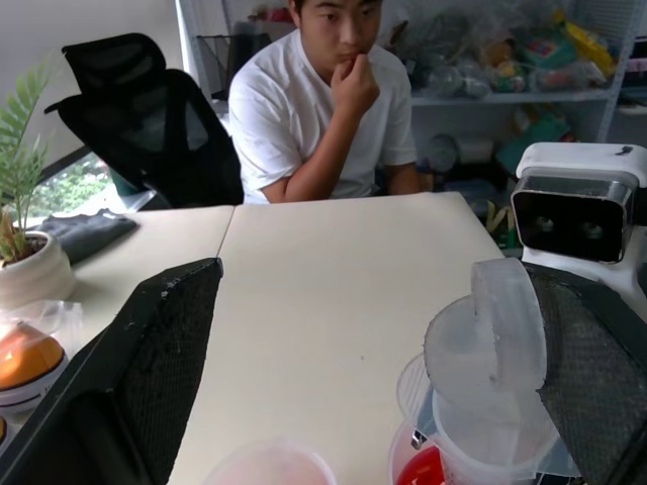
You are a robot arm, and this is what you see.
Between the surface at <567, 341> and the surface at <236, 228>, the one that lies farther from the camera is the surface at <236, 228>.
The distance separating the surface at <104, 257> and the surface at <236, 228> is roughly 19.2 centimetres.
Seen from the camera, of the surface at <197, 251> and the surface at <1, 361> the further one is the surface at <197, 251>.
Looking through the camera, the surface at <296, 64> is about 84.1 centimetres away.
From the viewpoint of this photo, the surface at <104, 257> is 57.1 centimetres away.
